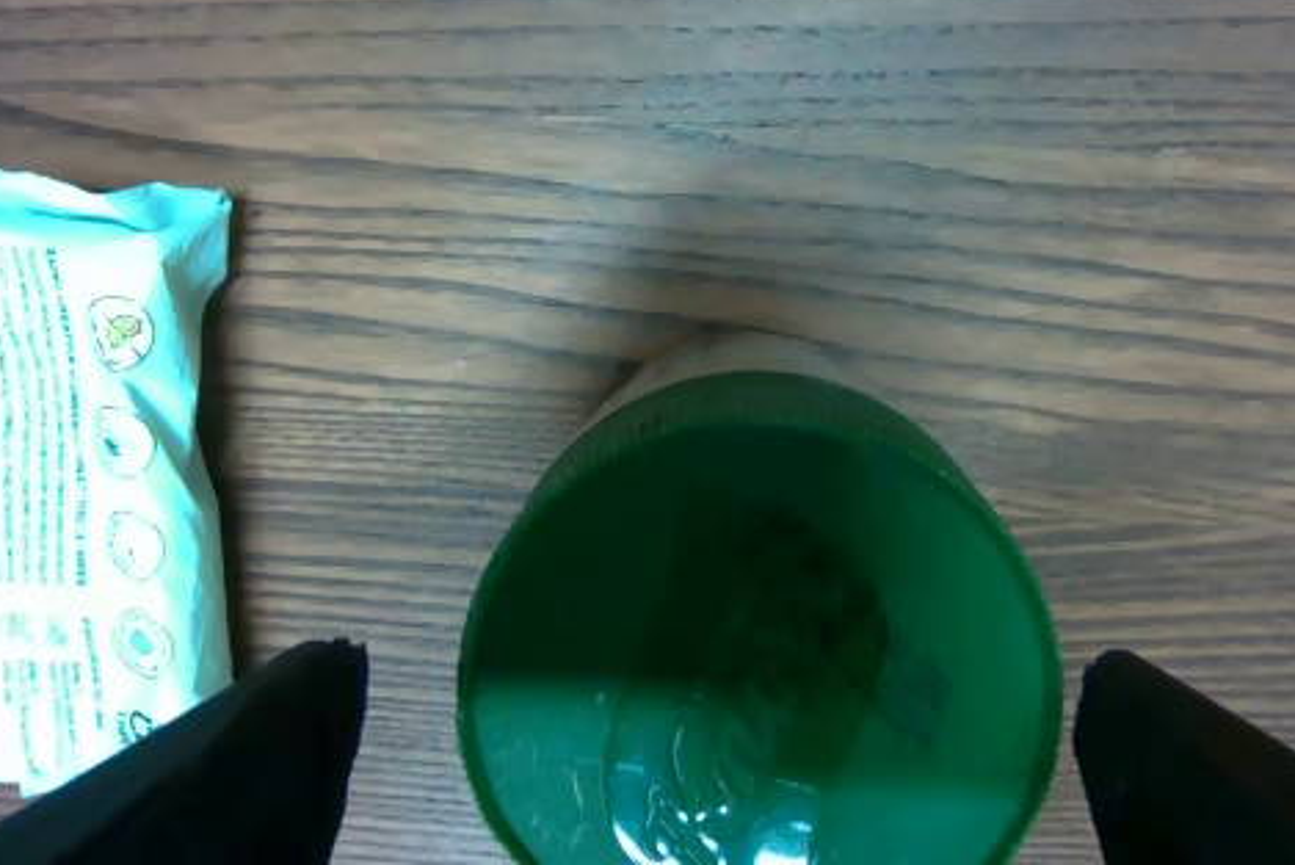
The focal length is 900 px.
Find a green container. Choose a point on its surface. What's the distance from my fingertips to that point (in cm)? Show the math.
Where the fingertips would meet: at (722, 693), depth ≈ 9.5 cm
Green container: at (760, 603), depth ≈ 8.8 cm
Forward = object depth - fingertip depth = 8.8 - 9.5 = -0.7 cm
Right of the fingertips ≈ 0.4 cm
Down from the fingertips ≈ -1.1 cm
Distance = √(forward² + right² + down²) = √((-0.7)² + 0.4² + (-1.1)²) = 1.4 cm
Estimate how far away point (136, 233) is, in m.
0.151
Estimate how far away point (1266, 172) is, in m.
0.169
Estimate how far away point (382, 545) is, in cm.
18.0
